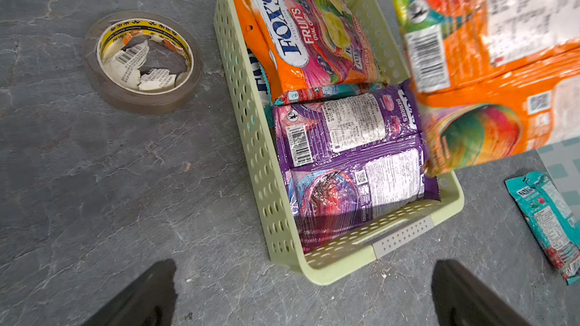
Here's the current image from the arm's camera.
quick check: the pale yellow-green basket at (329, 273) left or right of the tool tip Right, as far as I can tell.
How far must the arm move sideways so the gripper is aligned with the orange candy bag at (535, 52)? Roughly 13.3 centimeters to the right for the orange candy bag at (535, 52).
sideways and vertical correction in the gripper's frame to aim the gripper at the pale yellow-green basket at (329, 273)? The sideways and vertical offset from the gripper's axis to the pale yellow-green basket at (329, 273) is 2.0 centimeters to the right and 8.5 centimeters down.
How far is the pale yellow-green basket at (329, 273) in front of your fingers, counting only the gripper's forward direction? 6.3 centimeters ahead.
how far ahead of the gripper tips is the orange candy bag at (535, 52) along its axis 9.0 centimeters forward.
